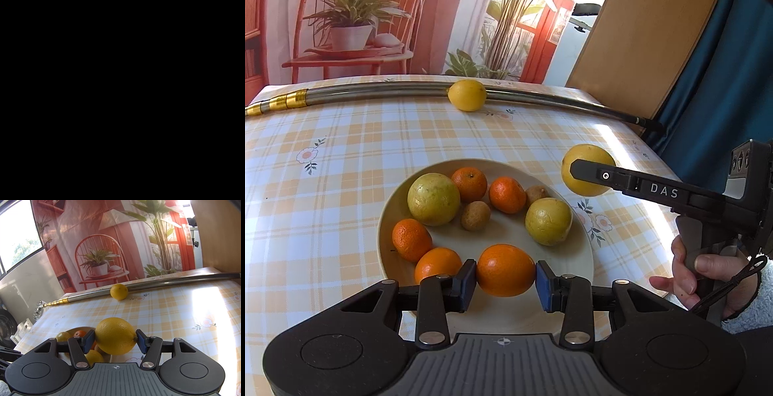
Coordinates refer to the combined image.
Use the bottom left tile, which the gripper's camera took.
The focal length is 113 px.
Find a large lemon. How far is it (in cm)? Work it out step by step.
Location: (115, 335)
Edges: (95, 337), (136, 335)
Span in pixels = sqrt((136 - 95)**2 + (337 - 335)**2) = 41 px
Physical span ~ 4.7 cm
Depth = focal length * physical span / span in pixels = 113 * 4.7 / 41 = 13.0 cm
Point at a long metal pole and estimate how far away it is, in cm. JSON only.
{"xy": [165, 282], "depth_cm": 35.9}
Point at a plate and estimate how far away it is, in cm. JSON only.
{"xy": [84, 328], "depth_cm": 27.0}
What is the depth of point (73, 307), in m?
0.468
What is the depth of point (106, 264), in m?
0.824
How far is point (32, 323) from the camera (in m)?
1.203
